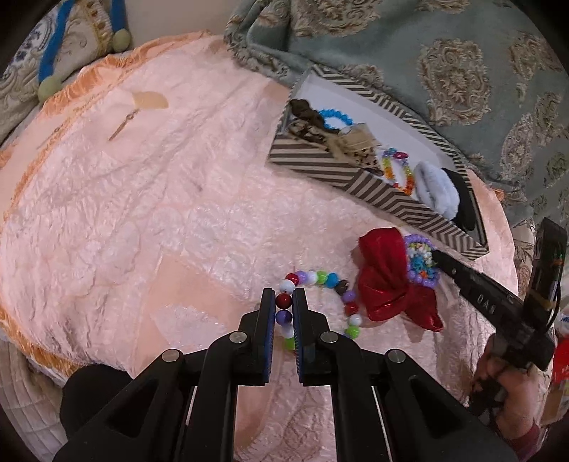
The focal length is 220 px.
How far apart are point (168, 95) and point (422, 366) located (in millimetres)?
410

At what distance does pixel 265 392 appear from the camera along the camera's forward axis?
0.368 feet

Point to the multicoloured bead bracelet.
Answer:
[322, 305]

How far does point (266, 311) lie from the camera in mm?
97

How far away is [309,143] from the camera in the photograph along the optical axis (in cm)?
16.4

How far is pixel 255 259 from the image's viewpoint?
14.8 cm

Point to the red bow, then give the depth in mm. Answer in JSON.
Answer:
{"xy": [389, 280], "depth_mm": 152}

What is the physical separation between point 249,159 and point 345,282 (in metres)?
0.133

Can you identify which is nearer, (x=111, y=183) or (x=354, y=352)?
(x=354, y=352)

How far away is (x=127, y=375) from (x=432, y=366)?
25.1 centimetres

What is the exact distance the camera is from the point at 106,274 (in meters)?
0.109

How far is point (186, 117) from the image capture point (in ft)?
0.650

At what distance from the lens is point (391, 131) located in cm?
29.9

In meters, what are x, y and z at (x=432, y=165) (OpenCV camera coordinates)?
(0.202, -0.099, 0.237)

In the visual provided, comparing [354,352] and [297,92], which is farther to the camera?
[297,92]

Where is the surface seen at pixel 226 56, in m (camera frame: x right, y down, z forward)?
(-0.106, -0.328, 0.283)

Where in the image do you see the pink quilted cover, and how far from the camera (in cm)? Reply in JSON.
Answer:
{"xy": [142, 231], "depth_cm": 12.8}

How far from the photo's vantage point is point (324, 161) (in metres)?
0.176

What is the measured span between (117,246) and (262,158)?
143 mm

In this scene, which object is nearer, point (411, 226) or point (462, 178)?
point (411, 226)
